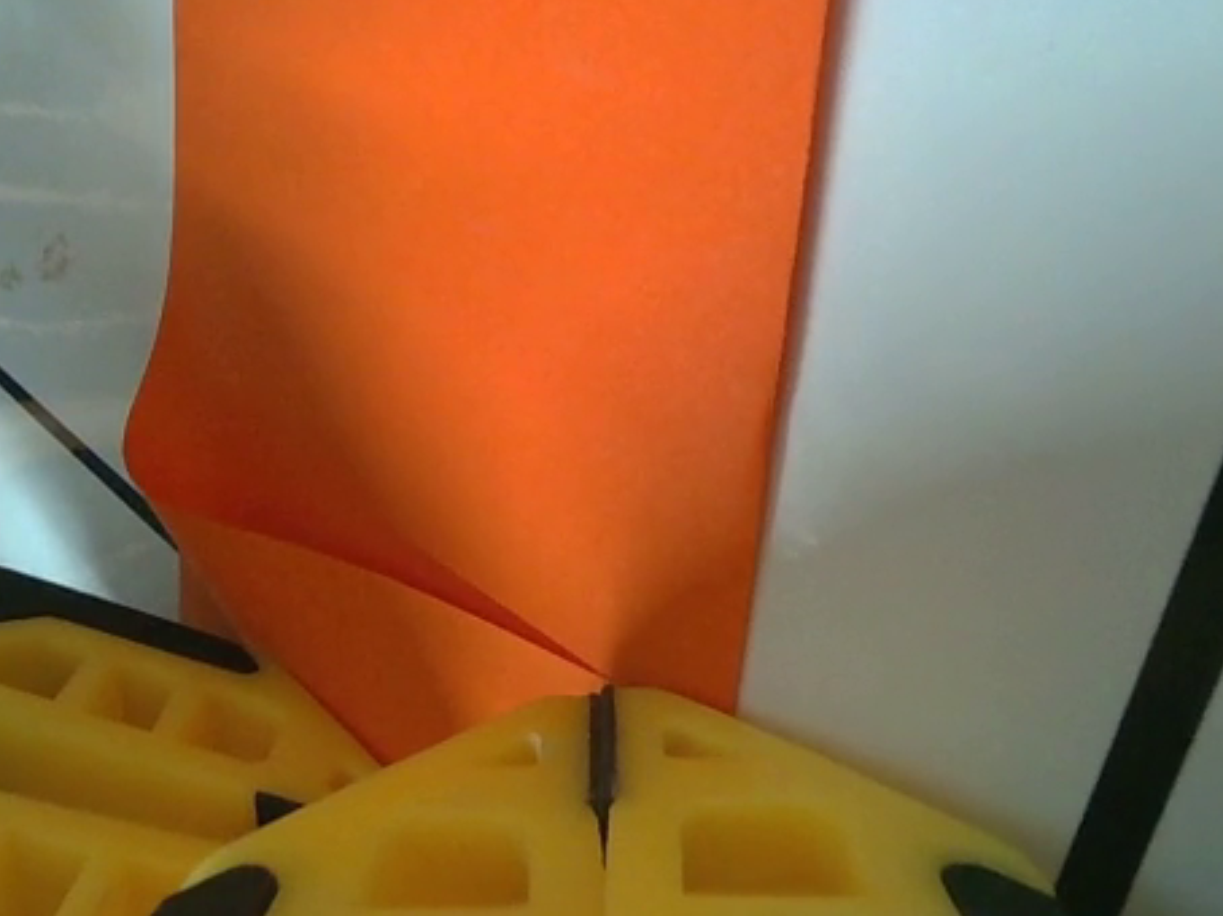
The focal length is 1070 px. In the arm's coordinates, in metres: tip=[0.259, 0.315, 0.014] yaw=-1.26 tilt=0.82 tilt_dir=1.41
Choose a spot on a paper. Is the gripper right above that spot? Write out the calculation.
Paper: pixel (505, 109)
Going straight down, the gripper lands at: (631, 739)
Gap right in the picture: about -0.011 m
Gap up in the picture: about 0.057 m
Picture right, in the arm's axes = (cos(yaw), sin(yaw)) = (cos(-1.26), sin(-1.26)) = (0.306, -0.952)
Picture up, in the arm's axes = (-sin(yaw), cos(yaw)) = (0.952, 0.306)
Move = gap right * picture right + gap up * picture up = -0.011 * (0.306, -0.952) + 0.057 * (0.952, 0.306) = (0.051, 0.028) m
Goal = tip + move = (0.259, 0.315) + (0.051, 0.028) = (0.310, 0.343) m
Distance to move = sqrt(0.051^2 + 0.028^2) = 0.058 m
Lined up (within 0.02 m)? 0.058 >= 0.02, so no
